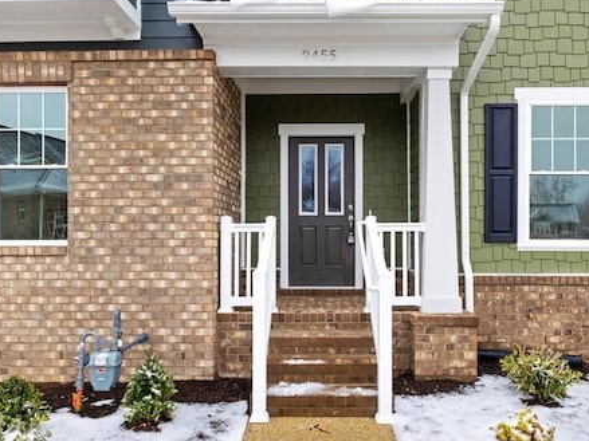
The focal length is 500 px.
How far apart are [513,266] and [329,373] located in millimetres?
2518

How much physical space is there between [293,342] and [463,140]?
9.39 ft

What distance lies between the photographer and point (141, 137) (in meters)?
4.79

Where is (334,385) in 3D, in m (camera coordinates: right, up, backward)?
(0.35, -1.41, -4.22)

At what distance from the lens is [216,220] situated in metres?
4.88

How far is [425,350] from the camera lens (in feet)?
15.4

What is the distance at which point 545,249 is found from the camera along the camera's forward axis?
538 cm

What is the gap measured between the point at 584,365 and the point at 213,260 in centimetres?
407

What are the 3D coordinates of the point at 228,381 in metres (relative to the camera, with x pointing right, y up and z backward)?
(-0.62, -1.54, -4.77)

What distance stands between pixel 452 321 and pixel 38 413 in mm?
3563

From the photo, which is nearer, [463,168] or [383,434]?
[383,434]

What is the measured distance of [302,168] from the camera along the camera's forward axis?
254 inches

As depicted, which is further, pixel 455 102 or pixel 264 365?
pixel 455 102

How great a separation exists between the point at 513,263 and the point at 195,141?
3629mm

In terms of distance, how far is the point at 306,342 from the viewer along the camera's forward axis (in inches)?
180

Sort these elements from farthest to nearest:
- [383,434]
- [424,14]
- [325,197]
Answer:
[325,197], [424,14], [383,434]

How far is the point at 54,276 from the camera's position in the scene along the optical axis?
4831 millimetres

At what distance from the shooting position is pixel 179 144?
188 inches

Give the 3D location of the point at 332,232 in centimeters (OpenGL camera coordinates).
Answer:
(49, -16, -644)

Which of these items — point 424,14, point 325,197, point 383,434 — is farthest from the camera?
point 325,197

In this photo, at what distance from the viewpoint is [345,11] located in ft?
14.2

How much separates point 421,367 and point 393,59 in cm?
298

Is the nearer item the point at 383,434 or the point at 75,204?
the point at 383,434
